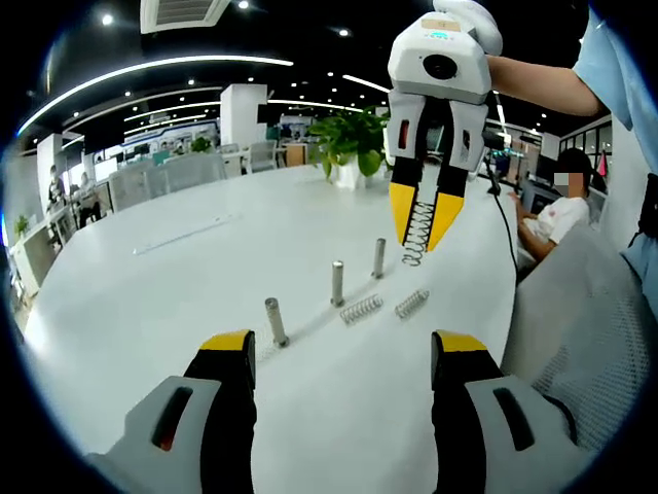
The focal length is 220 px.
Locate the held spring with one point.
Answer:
(417, 228)

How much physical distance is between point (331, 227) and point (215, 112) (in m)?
6.44

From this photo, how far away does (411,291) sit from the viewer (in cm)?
27.2

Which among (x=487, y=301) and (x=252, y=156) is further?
(x=252, y=156)

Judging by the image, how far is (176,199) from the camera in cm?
68.1

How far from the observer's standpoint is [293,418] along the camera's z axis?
12.6 centimetres

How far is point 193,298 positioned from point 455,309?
0.34 metres

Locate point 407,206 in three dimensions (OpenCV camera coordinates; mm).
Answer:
(52, -25, 155)

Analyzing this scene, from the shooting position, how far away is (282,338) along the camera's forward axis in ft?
0.61

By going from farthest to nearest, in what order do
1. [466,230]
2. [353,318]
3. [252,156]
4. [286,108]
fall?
[286,108]
[252,156]
[466,230]
[353,318]

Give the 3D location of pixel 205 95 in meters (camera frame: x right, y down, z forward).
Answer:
(-3.415, -3.739, 3.894)

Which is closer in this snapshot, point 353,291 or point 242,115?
point 353,291

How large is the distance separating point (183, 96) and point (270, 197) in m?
5.90

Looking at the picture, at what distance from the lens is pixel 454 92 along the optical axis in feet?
0.38

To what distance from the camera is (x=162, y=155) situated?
2.28 metres

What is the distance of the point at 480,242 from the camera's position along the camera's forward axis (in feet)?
1.33

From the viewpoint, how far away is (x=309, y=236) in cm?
41.1

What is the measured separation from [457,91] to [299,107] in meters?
6.55

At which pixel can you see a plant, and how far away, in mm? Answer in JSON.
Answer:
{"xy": [355, 140], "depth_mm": 620}
